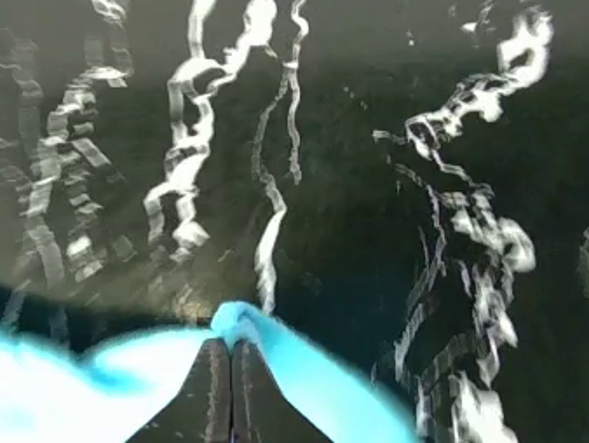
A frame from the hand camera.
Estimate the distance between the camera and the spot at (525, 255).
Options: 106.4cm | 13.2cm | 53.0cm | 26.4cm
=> 26.4cm
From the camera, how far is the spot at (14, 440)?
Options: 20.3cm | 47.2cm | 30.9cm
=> 30.9cm
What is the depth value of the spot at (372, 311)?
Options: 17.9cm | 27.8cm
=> 27.8cm
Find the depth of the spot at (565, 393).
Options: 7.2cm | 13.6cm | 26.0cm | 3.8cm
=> 26.0cm
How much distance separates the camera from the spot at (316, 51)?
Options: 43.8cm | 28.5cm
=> 28.5cm
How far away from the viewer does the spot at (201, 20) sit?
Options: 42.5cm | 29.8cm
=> 29.8cm
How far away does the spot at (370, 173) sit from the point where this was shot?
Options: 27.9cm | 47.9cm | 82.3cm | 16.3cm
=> 27.9cm
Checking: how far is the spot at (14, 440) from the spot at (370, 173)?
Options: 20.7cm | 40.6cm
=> 20.7cm
